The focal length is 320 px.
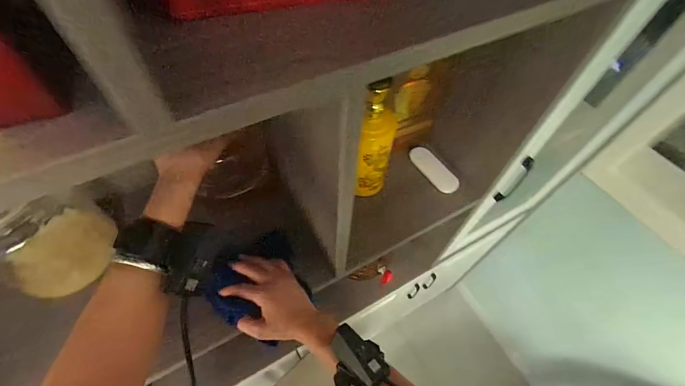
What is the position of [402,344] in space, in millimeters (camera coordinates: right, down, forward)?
(413, 1040, 2169)

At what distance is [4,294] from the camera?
0.483m

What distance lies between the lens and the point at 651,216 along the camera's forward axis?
1028 mm

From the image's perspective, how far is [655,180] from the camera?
101.6cm

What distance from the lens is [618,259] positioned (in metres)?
1.209

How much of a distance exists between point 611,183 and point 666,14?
2.090ft

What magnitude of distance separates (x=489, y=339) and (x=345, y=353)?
191.3cm

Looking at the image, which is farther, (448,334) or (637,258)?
(448,334)

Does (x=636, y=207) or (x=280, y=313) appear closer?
(x=280, y=313)

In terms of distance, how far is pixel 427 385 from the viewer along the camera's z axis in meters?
2.107

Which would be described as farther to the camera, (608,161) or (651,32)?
(608,161)

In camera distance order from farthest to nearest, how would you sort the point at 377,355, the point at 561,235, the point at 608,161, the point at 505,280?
the point at 505,280 → the point at 561,235 → the point at 608,161 → the point at 377,355

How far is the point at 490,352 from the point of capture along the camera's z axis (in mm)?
1911

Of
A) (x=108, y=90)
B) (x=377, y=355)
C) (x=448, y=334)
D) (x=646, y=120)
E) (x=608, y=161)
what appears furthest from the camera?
(x=448, y=334)

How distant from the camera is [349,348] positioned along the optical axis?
1.188ft

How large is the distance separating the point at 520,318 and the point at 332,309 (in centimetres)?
133.2

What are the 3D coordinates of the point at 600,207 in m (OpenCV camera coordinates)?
(0.951, 0.054, 1.166)

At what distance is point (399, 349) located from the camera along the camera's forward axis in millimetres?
2164

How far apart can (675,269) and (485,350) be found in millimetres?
1200

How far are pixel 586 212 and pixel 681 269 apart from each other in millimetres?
374

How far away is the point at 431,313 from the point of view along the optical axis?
2.115m

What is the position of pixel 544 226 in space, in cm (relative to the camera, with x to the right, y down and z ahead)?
(99.4, 16.5, 155.6)

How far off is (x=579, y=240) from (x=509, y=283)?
0.515 meters
